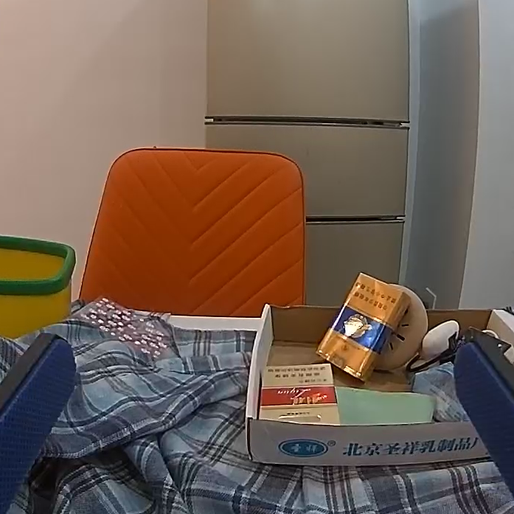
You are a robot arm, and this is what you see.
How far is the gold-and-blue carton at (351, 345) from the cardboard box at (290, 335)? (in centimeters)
7.7 cm
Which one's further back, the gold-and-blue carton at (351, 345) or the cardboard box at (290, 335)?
The cardboard box
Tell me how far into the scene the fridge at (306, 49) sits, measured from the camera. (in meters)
1.059 m
